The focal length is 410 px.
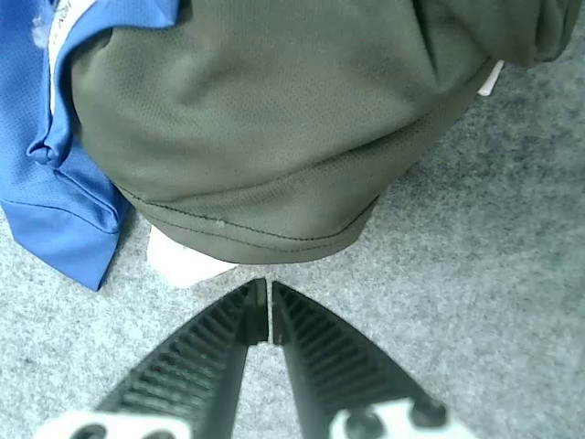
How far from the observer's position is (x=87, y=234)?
0.658 feet

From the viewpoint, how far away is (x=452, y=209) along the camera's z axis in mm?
173

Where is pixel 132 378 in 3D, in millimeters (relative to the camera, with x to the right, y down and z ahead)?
(-32, 34, 88)

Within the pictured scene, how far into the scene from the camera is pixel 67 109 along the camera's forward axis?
164mm

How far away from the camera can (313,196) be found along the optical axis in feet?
0.515

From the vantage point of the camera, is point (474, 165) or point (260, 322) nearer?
point (260, 322)

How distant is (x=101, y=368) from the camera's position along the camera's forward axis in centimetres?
22.4

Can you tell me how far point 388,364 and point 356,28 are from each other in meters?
0.095

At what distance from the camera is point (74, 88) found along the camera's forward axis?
15.4 centimetres

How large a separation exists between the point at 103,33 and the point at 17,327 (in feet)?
0.589

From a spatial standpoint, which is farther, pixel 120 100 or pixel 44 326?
pixel 44 326

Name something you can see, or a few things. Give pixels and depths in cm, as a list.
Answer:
- olive shirt (275,120): 14.2 cm

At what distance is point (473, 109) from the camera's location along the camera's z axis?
0.166 meters

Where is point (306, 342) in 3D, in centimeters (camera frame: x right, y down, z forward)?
(0.6, 3.2, 10.3)

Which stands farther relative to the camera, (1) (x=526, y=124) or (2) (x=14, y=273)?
(2) (x=14, y=273)

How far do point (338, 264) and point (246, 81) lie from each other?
90 mm

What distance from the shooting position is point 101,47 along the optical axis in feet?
0.462

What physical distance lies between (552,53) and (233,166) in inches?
4.26
